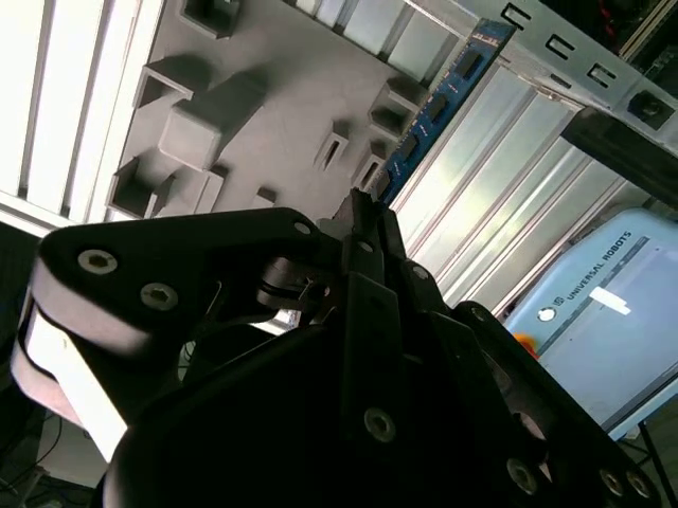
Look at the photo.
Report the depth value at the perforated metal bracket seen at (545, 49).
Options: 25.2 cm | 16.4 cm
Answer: 16.4 cm
